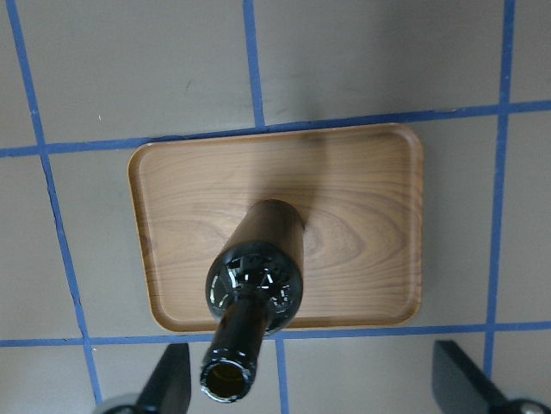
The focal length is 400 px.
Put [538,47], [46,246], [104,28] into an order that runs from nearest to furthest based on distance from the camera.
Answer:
[538,47] < [104,28] < [46,246]

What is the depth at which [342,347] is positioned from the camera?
1.569 feet

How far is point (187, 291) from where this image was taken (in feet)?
1.569

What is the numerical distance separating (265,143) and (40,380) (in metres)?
0.437

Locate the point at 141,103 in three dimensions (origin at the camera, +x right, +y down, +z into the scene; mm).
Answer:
(-150, -112, 434)

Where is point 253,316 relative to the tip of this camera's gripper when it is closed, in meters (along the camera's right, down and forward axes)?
(-0.027, 0.008, 0.079)

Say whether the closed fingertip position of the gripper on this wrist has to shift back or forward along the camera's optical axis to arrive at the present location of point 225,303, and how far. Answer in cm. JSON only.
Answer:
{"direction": "forward", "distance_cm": 10.4}

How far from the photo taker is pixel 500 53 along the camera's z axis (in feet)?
1.285

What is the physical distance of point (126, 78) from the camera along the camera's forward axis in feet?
1.408

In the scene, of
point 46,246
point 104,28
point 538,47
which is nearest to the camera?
point 538,47

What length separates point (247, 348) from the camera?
0.214 metres

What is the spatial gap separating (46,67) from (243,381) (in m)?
0.408

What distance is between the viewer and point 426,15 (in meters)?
0.390

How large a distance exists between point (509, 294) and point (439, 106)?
0.225 metres

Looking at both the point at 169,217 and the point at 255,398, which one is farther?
the point at 255,398

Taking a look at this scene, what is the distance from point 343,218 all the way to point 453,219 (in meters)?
0.119

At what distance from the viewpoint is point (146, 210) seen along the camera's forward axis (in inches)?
18.10

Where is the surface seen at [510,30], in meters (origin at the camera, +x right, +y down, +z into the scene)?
(0.226, -0.171, 0.386)

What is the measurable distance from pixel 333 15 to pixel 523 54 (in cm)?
19.1

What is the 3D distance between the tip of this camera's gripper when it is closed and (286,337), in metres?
0.335

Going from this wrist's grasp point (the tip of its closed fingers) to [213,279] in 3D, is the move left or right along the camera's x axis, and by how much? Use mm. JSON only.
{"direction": "left", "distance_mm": 58}

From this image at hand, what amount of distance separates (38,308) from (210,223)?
255 mm

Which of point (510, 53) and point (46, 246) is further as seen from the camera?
point (46, 246)

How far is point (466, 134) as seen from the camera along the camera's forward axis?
16.22 inches

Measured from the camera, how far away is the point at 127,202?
1.508 feet

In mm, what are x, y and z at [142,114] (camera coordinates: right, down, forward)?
(-150, -101, 436)

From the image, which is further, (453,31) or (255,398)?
(255,398)
